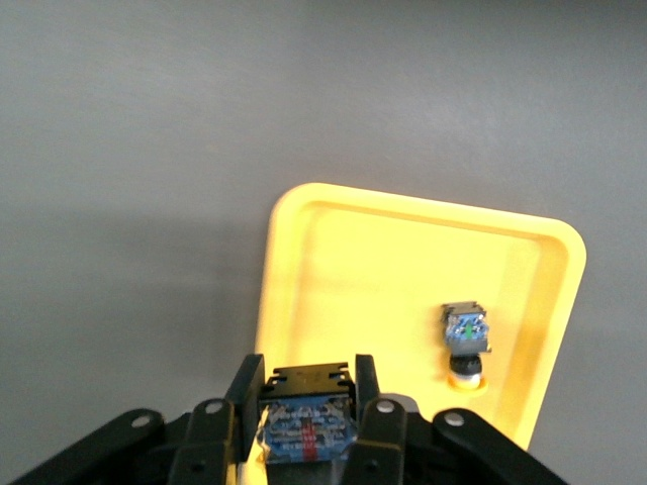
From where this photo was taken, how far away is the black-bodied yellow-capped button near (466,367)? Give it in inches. 13.8 in
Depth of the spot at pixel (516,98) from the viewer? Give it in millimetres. 326 mm
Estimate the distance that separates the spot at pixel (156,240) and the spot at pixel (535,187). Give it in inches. 13.6 in
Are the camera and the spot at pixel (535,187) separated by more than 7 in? yes
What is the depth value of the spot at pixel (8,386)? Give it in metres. 0.403 m
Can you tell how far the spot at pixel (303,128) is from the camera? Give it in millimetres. 336 mm
